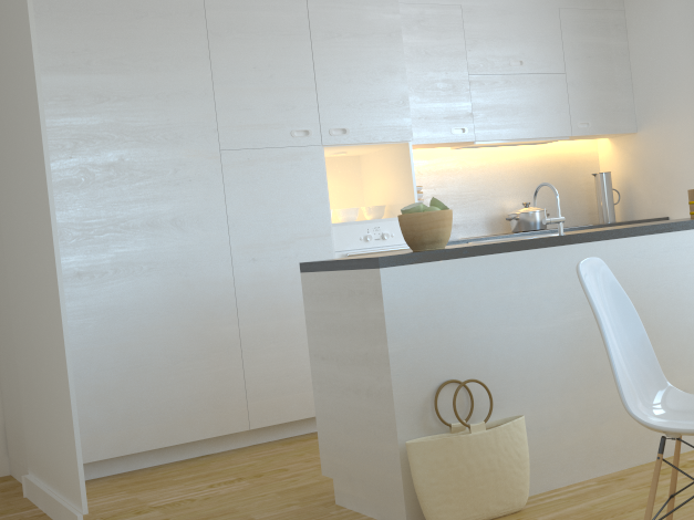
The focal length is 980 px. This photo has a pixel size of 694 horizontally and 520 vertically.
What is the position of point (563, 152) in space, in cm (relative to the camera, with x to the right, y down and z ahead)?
(154, -77, 697)

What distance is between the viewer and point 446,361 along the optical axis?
349cm

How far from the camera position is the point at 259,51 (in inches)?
203

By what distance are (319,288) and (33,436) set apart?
1546 millimetres

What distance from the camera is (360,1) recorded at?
216 inches

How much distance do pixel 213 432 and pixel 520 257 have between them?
2044 mm

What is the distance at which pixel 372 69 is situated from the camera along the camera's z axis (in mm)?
5507

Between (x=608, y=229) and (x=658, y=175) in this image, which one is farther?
(x=658, y=175)

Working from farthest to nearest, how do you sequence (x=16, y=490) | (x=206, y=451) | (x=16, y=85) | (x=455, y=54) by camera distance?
1. (x=455, y=54)
2. (x=206, y=451)
3. (x=16, y=490)
4. (x=16, y=85)

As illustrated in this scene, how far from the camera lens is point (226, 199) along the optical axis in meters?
5.04

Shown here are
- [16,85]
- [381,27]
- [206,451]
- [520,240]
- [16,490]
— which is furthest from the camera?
[381,27]

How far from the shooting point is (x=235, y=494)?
4.15m

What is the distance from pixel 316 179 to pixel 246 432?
4.58 ft

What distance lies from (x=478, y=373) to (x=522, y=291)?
36 centimetres

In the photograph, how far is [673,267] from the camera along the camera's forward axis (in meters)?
4.08

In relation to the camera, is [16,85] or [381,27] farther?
[381,27]

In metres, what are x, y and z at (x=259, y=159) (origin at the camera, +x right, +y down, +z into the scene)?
(-0.46, -0.53, 5.14)

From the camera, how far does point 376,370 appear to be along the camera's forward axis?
3454mm

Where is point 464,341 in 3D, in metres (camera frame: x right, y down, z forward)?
(0.42, 0.29, 3.53)

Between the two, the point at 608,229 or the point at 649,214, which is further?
the point at 649,214

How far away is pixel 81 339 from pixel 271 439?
119 centimetres

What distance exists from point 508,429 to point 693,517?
66cm

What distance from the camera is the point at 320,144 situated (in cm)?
532
